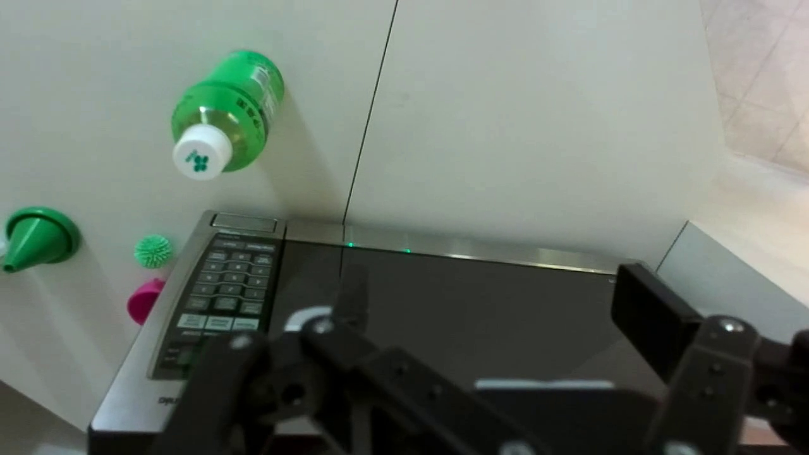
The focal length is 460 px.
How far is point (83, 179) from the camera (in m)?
0.496
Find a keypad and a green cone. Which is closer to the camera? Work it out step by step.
Keypad: at (231, 279), depth: about 40.8 cm
Green cone: at (38, 238), depth: about 48.3 cm
Compare the depths: 40.8 < 48.3
Closer to the camera: keypad
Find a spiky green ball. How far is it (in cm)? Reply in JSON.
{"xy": [153, 252], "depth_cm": 52.2}
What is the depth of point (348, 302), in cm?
12.9
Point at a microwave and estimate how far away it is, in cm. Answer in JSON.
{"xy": [456, 301], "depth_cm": 46.5}
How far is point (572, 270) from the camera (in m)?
0.574
